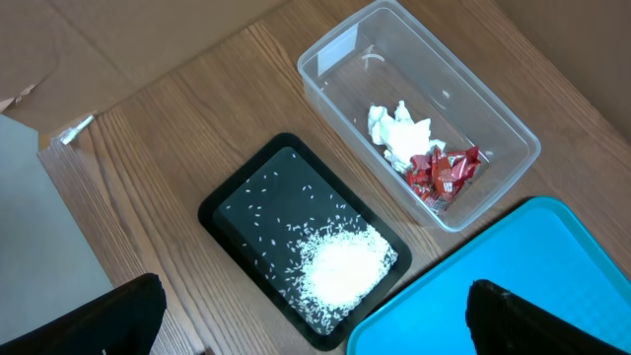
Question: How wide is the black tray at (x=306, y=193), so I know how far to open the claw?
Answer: 19.5 cm

